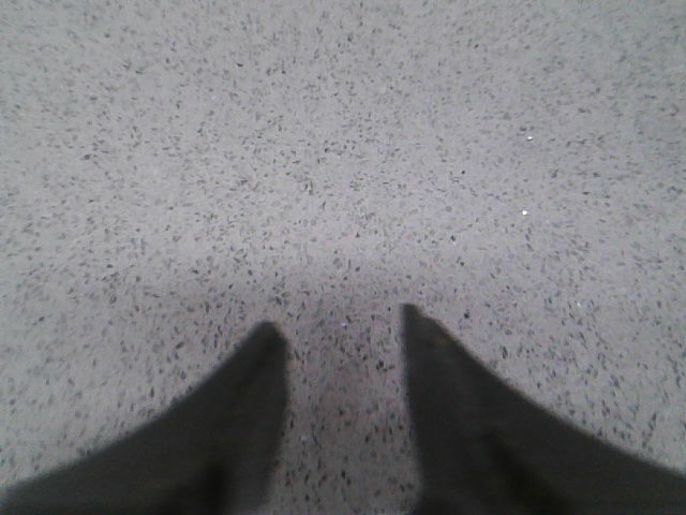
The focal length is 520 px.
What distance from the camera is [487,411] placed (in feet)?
0.24

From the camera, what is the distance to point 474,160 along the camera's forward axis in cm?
23.6

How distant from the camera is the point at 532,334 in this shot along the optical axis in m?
0.21

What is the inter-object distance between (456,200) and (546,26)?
0.11m

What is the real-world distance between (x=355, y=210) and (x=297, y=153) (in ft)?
0.12

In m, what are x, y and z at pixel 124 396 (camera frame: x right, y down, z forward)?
(-0.081, 0.060, 0.195)

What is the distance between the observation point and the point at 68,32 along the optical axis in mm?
251

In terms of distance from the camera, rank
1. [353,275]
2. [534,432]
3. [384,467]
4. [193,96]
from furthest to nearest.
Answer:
[193,96], [353,275], [384,467], [534,432]

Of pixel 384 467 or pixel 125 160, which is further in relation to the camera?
pixel 125 160

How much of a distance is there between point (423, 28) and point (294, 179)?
10.4 centimetres

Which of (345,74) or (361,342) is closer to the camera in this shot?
(361,342)

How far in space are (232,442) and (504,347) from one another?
0.15 m

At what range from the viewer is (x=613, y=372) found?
205mm

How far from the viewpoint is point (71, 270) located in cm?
21.1

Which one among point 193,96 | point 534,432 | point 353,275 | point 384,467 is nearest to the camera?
point 534,432

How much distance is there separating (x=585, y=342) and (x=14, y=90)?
268 mm

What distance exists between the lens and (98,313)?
8.08 inches

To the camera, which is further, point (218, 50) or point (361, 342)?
point (218, 50)

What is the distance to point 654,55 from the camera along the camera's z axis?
261mm

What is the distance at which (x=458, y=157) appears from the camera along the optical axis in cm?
23.6

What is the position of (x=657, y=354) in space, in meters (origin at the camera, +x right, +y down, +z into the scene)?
(0.123, 0.047, 0.208)

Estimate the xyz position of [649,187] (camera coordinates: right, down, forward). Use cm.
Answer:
(13.5, -2.1, 23.5)

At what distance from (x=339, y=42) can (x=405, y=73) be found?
0.04 metres
